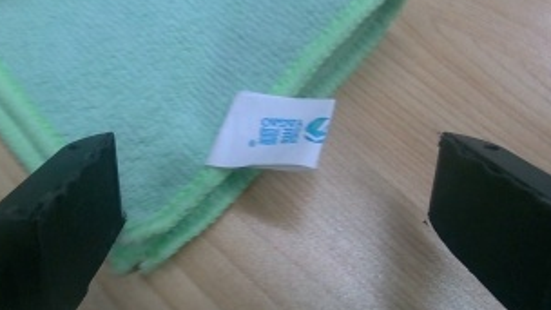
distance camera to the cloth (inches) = 5
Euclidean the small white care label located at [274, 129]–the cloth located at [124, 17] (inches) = 3
